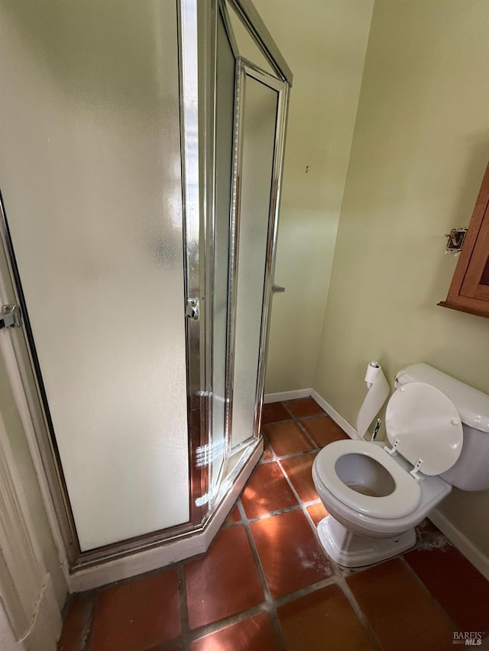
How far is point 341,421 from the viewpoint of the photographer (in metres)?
1.98

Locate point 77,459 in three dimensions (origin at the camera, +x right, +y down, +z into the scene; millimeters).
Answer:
(-559, 450, 863)

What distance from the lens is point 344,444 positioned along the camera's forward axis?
1269 mm

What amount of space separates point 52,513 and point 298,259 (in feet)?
6.11

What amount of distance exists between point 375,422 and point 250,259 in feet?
4.41

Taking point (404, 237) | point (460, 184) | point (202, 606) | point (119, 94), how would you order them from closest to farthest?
point (119, 94), point (202, 606), point (460, 184), point (404, 237)

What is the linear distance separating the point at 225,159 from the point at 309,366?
1783 millimetres

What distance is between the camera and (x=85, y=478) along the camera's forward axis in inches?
35.1

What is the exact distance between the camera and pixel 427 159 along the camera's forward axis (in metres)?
1.29

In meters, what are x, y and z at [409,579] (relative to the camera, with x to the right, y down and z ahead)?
(0.71, 1.10, 1.11)

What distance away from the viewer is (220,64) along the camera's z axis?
0.78 meters

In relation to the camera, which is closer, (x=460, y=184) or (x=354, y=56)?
(x=460, y=184)

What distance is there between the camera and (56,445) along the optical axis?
2.72 feet

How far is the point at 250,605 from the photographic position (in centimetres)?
99

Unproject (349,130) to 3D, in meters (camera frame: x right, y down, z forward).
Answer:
(0.71, -1.31, 1.74)

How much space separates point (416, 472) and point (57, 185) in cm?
168

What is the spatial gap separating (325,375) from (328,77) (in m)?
2.05

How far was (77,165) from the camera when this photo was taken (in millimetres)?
646

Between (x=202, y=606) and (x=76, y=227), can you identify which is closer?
(x=76, y=227)

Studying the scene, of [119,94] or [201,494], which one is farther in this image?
[201,494]

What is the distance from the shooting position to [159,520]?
104cm

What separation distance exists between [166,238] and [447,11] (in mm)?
1681

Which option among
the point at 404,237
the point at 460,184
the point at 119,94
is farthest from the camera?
the point at 404,237
